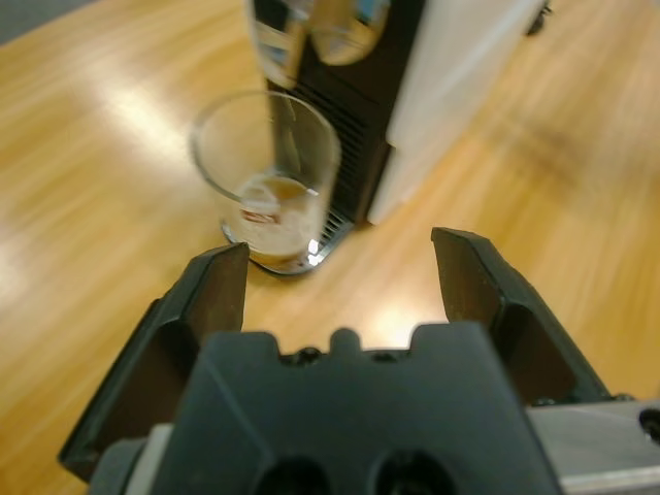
**Question:** Tell me the distance between the spot at pixel 374,59 and the spot at pixel 408,35. (Unit: m)
**Answer:** It's about 0.018 meters.

**Question:** Check whether the distance from the camera to the spot at pixel 408,35 is below 0.2 meters. Answer yes or no.
**Answer:** yes

**Question:** Measure how much further back the spot at pixel 282,236 is relative to the spot at pixel 374,59. (Unit: m)
**Answer:** 0.051 meters, approximately.

**Question:** The spot at pixel 62,284 farther than the spot at pixel 45,440 by in m?
**Answer:** by 0.037 meters

**Question:** How far is the spot at pixel 401,270 from where the picture was taken in m?
**Answer:** Looks like 0.258 meters.

**Question:** please estimate depth for the spot at pixel 69,112
(Unit: m)
**Answer:** Around 0.274 meters.

**Question:** The spot at pixel 401,270 from the spot at pixel 69,112, distance in m?
**Answer:** Roughly 0.333 meters in a straight line.

**Question:** Judging from the image, how far is the spot at pixel 282,236 from the spot at pixel 62,284 in m?
**Answer:** I'd say 0.171 meters.

